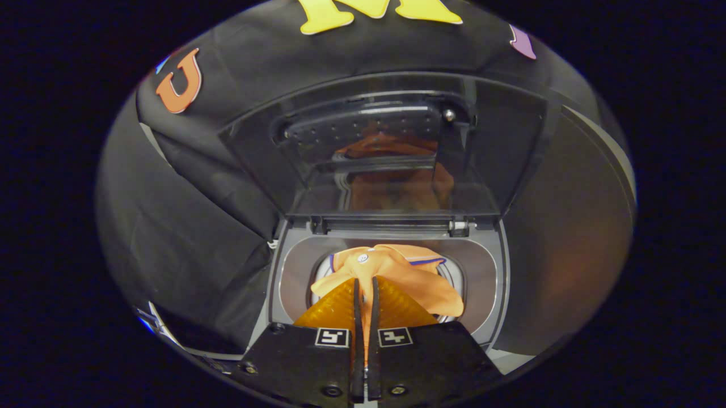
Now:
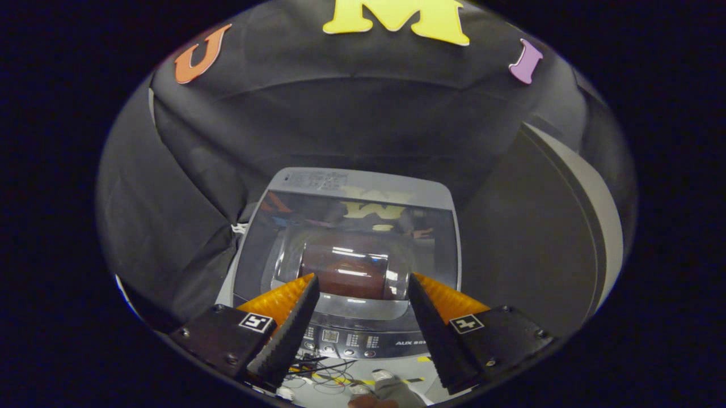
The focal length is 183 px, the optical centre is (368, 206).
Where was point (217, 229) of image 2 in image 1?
[254, 247]
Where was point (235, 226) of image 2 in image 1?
[271, 243]
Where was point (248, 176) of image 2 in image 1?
[276, 193]
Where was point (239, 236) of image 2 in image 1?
[275, 251]
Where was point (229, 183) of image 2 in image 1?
[258, 202]
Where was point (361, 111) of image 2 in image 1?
hidden
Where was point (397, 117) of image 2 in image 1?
hidden
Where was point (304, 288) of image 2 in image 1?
moved
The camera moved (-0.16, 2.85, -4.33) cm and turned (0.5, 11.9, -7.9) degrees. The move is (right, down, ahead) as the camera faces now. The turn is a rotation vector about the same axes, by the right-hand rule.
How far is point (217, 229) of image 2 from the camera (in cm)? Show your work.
In image 1: (254, 247)
Lens distortion: too large to triangulate
Depth by eye ~ 83.5 cm
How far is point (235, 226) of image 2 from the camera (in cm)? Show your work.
In image 1: (271, 243)
Lens distortion: too large to triangulate
Depth by eye ~ 93.5 cm
